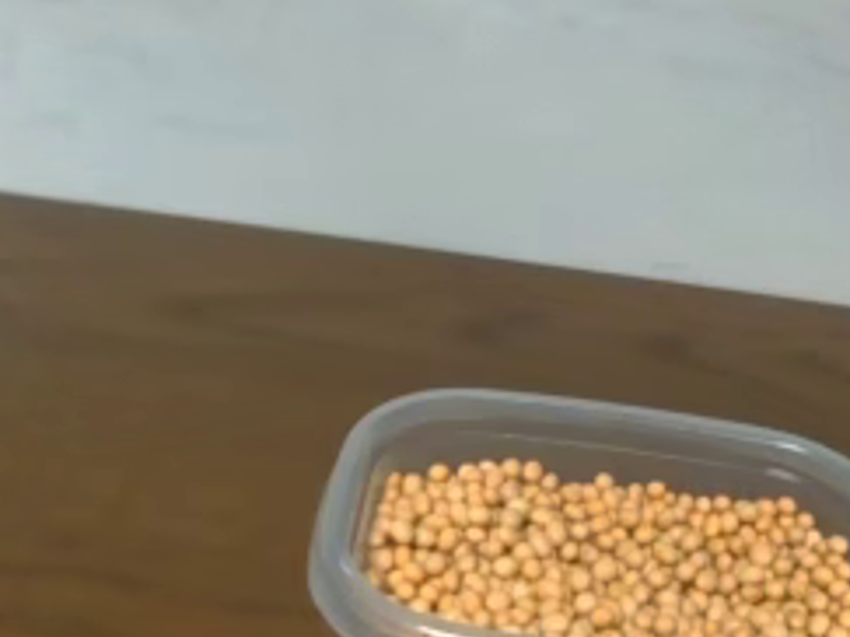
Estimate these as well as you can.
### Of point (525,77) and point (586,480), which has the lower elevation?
Point (586,480)

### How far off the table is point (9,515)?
Roughly 0 millimetres

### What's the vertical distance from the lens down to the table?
Roughly 244 millimetres

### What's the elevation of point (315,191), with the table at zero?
Roughly 29 millimetres

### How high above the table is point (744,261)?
Roughly 22 millimetres

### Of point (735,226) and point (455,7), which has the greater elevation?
Point (455,7)

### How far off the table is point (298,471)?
Roughly 0 millimetres

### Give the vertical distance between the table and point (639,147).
Roughly 76 millimetres

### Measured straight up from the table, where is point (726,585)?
Roughly 57 millimetres

